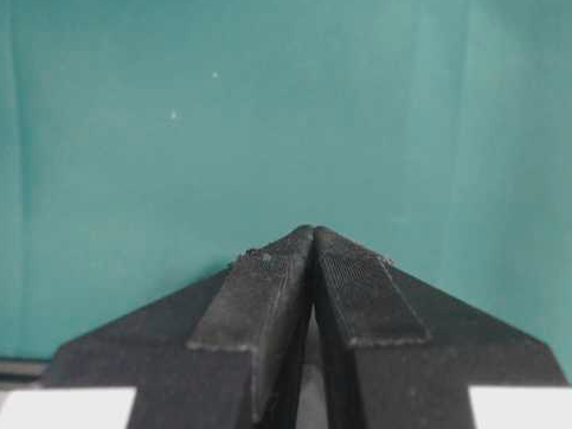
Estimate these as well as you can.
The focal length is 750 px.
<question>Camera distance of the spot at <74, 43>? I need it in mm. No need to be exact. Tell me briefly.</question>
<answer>424 mm or so.</answer>
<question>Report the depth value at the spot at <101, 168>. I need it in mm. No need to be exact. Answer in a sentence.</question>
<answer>I'd say 439 mm.</answer>
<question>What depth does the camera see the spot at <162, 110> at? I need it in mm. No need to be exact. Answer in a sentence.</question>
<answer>The camera is 433 mm from the spot at <162, 110>.</answer>
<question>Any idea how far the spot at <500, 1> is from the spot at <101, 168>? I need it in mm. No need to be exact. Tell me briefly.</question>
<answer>approx 247 mm</answer>
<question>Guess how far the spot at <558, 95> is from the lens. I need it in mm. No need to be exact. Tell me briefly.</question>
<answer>Roughly 433 mm from the viewpoint.</answer>
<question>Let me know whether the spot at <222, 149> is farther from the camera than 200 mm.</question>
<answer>Yes.</answer>
